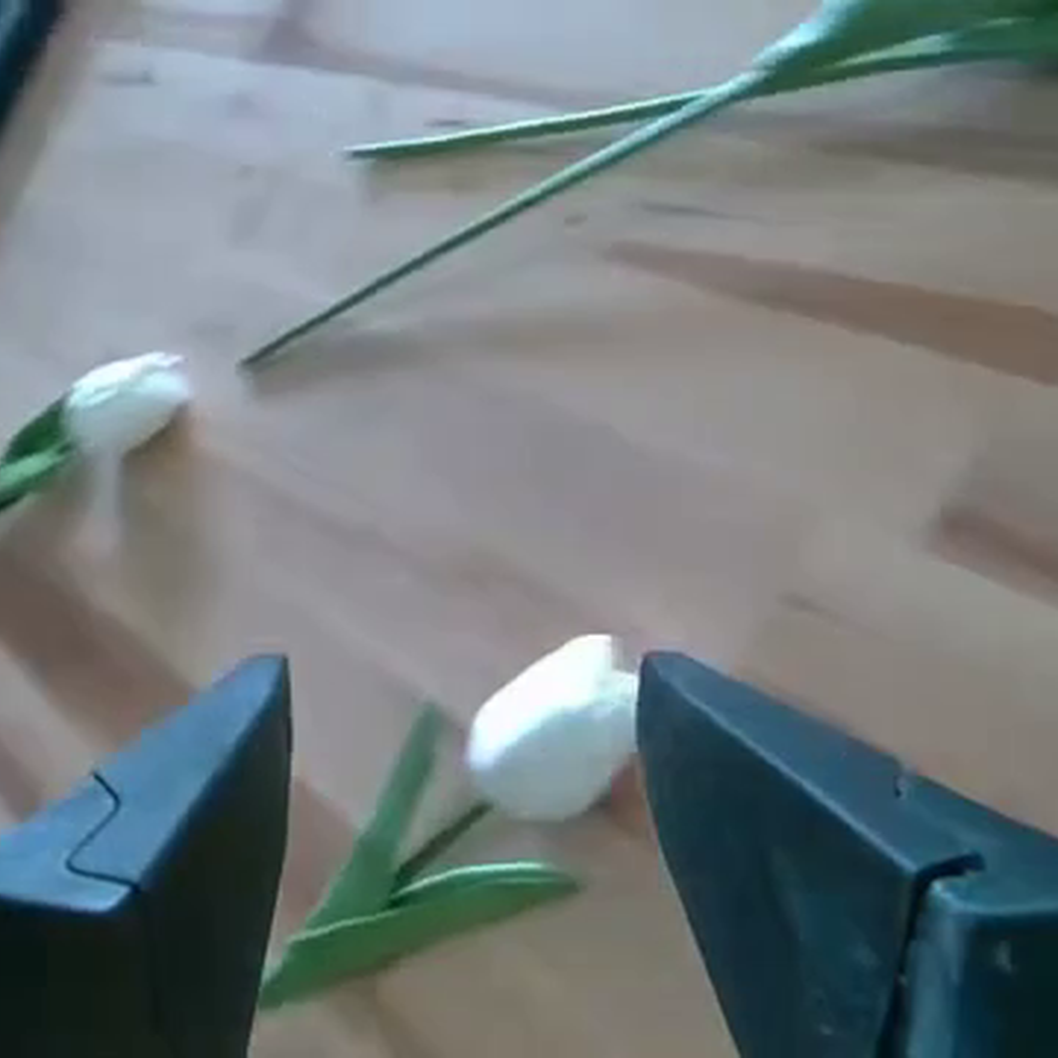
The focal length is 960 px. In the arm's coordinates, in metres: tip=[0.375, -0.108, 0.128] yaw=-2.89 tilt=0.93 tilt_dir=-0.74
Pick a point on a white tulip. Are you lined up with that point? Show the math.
White tulip: at (556, 724)
Spot straight below the gripper: (801, 795)
Error right in the image ≈ -0.041 m
Error up in the image ≈ 0.015 m
Image right, in the arm's axes = (cos(yaw), sin(yaw)) = (cos(-2.89), sin(-2.89)) = (-0.969, -0.249)
Image up, in the arm's axes = (-sin(yaw), cos(yaw)) = (0.249, -0.969)
Move = error right × image right + error up × image up = -0.041 × (-0.969, -0.249) + 0.015 × (0.249, -0.969) = (0.043, -0.004) m
Goal = tip + move = (0.375, -0.108) + (0.043, -0.004) = (0.418, -0.112) m
Distance to move = √(0.043² + (-0.004)²) = 0.043 m
Lined up (within 0.02 m)? 0.043 ≥ 0.02, so no
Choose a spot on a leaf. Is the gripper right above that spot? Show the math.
Leaf: at (348, 950)
Spot straight below the gripper: (801, 795)
Error right in the image ≈ -0.122 m
Error up in the image ≈ -0.035 m
Image right, in the arm's axes = (cos(yaw), sin(yaw)) = (cos(-2.89), sin(-2.89)) = (-0.969, -0.249)
Image up, in the arm's axes = (-sin(yaw), cos(yaw)) = (0.249, -0.969)
Move = error right × image right + error up × image up = -0.122 × (-0.969, -0.249) + (-0.035) × (0.249, -0.969) = (0.110, 0.064) m
Goal = tip + move = (0.375, -0.108) + (0.110, 0.064) = (0.485, -0.044) m
Distance to move = √(0.110² + 0.064²) = 0.127 m
Lined up (within 0.02 m)? 0.127 ≥ 0.02, so no
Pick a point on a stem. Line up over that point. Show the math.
Stem: at (733, 92)
Spot straight below the gripper: (801, 795)
Error right in the image ≈ 0.015 m (as if seen from straight overhead; perspective puts the point's pixel left of the landing spot)
Error up in the image ≈ 0.178 m
Image right, in the arm's axes = (cos(yaw), sin(yaw)) = (cos(-2.89), sin(-2.89)) = (-0.969, -0.249)
Image up, in the arm's axes = (-sin(yaw), cos(yaw)) = (0.249, -0.969)
Move = error right × image right + error up × image up = 0.015 × (-0.969, -0.249) + 0.178 × (0.249, -0.969) = (0.030, -0.176) m
Goal = tip + move = (0.375, -0.108) + (0.030, -0.176) = (0.405, -0.284) m
Distance to move = √(0.030² + (-0.176)²) = 0.179 m
Lined up before the move (within 0.02 m)? 0.179 ≥ 0.02, so no
